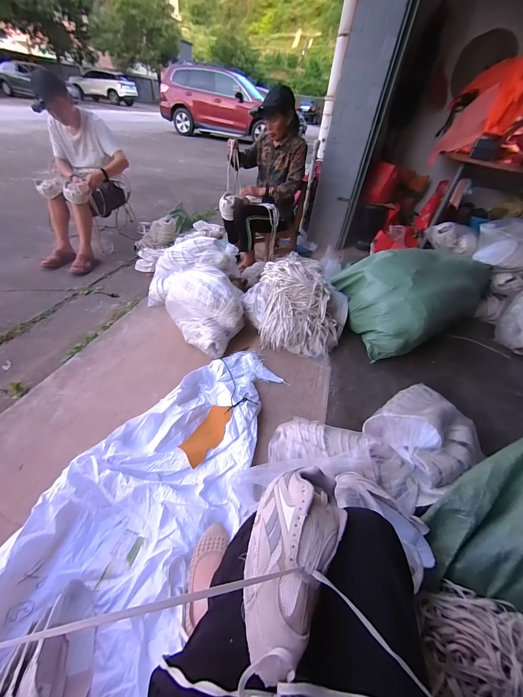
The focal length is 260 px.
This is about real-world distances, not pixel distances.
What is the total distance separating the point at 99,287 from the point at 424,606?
7.326 ft

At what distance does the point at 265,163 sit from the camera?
6.075 feet

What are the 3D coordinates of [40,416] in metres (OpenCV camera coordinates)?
(-0.861, 0.265, 1.031)

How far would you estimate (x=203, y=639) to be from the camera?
1.193 ft

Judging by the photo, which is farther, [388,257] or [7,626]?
[388,257]

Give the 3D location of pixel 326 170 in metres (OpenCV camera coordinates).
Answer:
(0.533, -1.470, 2.186)

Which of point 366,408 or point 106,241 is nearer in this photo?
point 366,408

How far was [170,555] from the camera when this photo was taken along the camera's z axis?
684mm

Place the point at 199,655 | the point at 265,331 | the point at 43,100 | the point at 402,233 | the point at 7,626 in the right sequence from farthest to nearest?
the point at 402,233, the point at 43,100, the point at 265,331, the point at 7,626, the point at 199,655

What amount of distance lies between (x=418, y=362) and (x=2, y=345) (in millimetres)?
2178

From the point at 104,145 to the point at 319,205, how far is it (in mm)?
1773

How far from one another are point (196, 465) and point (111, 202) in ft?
7.48

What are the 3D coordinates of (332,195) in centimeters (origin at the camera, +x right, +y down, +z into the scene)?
(62.1, -133.2, 230.1)

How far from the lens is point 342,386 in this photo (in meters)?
1.23

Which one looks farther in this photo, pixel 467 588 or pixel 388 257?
pixel 388 257

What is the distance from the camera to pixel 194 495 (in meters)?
0.80

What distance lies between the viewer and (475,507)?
25.55 inches

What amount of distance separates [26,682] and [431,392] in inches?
52.05

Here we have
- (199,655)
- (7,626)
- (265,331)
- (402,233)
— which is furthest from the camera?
(402,233)

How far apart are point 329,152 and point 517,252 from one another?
1488 mm

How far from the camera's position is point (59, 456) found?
91.9 centimetres

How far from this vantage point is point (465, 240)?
1.92 m

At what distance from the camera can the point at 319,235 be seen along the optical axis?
8.407 feet
